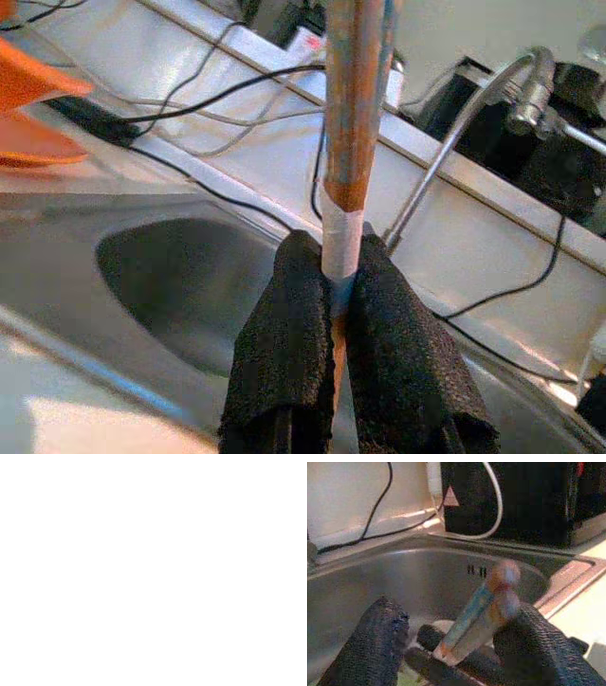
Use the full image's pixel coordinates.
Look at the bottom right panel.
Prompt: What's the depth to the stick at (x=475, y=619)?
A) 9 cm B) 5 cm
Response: A)

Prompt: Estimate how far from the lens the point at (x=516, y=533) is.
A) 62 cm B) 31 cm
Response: A)

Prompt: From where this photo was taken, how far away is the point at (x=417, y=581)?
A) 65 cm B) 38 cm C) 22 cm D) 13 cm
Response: A)

